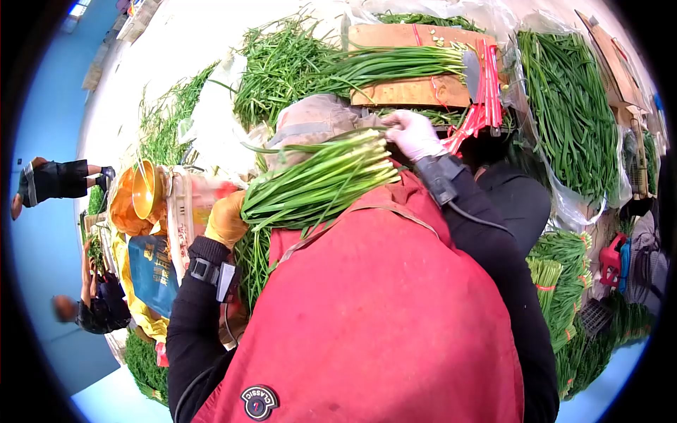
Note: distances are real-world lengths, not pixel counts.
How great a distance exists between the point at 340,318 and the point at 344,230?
0.115 m

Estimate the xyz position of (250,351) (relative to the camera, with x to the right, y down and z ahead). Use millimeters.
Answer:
(-85, 134, 152)

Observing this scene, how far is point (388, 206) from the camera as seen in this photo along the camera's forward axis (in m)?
0.294

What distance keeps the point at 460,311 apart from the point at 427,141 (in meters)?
0.256

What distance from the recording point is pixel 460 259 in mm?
190

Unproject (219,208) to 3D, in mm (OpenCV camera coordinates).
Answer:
(-216, 8, 334)

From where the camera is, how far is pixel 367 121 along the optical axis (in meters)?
0.437

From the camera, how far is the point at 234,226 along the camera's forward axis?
1.132 feet

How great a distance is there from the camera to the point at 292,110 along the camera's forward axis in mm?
405

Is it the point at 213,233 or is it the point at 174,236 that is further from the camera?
the point at 174,236

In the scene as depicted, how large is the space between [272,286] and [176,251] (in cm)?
51.7

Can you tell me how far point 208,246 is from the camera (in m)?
0.317

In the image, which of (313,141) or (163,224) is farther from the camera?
(163,224)

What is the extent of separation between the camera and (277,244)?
399 mm

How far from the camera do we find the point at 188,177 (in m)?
0.559

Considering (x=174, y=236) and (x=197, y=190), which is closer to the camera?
(x=174, y=236)

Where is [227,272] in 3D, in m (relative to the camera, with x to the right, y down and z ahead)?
(-0.187, 0.110, 0.305)

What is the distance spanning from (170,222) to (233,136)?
1.338 ft

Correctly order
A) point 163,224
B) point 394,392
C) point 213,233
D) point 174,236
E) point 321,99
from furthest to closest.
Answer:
1. point 163,224
2. point 174,236
3. point 321,99
4. point 213,233
5. point 394,392

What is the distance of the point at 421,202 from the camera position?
1.172 ft

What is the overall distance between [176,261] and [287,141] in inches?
20.52

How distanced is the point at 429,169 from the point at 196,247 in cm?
39.3

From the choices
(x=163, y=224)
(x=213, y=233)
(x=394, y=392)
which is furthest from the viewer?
(x=163, y=224)
